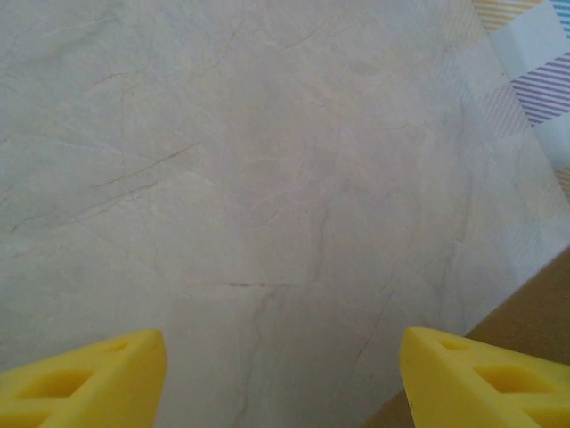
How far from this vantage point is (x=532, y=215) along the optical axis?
0.413 meters

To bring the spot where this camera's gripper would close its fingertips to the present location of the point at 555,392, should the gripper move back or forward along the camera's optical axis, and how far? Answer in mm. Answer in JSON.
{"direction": "back", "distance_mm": 33}

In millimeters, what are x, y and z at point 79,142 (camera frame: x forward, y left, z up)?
(119, 69, 25)

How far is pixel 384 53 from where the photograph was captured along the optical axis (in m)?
0.286

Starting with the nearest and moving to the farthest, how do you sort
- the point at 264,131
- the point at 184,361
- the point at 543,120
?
1. the point at 184,361
2. the point at 264,131
3. the point at 543,120

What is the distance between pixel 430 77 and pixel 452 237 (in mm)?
165

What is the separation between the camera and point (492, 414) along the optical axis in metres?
0.056

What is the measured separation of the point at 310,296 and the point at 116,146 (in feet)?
0.341

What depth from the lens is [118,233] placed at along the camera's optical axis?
0.388 feet

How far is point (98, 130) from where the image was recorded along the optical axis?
12.4 cm

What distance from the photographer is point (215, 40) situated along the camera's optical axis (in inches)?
6.75

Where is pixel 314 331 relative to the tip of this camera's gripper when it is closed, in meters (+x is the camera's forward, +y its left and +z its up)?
(0.067, -0.015, -0.018)

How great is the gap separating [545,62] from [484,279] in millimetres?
483

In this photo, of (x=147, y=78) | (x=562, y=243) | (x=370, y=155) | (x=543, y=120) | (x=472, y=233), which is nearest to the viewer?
(x=147, y=78)

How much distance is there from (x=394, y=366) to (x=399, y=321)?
2.6 cm

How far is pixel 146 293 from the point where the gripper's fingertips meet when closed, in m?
0.054

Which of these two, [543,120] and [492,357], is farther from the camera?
[543,120]

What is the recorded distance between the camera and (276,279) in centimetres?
15.4

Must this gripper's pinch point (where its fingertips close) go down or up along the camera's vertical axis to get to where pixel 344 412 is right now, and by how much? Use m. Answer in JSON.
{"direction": "down", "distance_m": 0.054}

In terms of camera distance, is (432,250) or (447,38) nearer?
(432,250)

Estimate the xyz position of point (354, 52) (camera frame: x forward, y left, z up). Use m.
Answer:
(0.256, -0.055, 0.120)

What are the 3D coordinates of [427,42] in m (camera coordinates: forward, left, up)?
(0.357, -0.153, 0.178)

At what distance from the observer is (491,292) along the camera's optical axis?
11.22 inches

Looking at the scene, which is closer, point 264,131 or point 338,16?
point 264,131

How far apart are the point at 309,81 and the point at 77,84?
0.130 metres

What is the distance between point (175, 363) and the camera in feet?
0.388

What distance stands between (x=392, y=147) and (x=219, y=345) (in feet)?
0.609
